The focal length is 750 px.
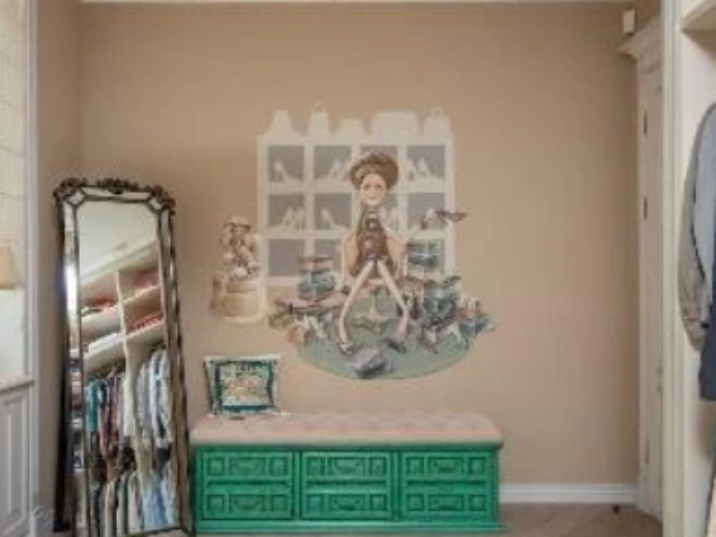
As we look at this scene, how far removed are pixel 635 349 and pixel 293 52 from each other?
225cm

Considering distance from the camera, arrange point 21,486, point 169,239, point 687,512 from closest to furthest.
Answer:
point 687,512 < point 21,486 < point 169,239

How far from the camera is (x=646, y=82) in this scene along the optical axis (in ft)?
12.2

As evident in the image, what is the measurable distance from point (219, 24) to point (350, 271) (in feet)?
4.52

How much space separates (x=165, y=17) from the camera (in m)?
3.72

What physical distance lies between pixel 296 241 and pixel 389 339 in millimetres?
670

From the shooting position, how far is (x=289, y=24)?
376cm

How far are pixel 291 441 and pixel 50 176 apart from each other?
1567mm

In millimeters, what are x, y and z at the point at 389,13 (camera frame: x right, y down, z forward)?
(142, -1253, 3791)

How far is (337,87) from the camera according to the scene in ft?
12.4

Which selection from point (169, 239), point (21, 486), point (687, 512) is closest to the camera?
point (687, 512)

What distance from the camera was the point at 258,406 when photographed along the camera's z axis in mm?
3633

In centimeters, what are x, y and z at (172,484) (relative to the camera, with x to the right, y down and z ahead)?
(-81, 94, 322)

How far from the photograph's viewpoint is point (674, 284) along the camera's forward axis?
223 cm

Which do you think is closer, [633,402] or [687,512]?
[687,512]

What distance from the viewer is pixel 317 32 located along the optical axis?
12.4ft

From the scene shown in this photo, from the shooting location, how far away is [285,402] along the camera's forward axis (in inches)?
146

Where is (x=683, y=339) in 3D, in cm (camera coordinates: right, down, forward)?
(92, 21, 220)

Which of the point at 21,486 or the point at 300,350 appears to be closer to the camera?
the point at 21,486

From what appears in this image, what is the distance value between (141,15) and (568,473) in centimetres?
310

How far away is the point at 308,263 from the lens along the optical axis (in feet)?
12.3

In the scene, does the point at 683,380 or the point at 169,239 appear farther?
the point at 169,239

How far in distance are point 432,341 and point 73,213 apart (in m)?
1.79
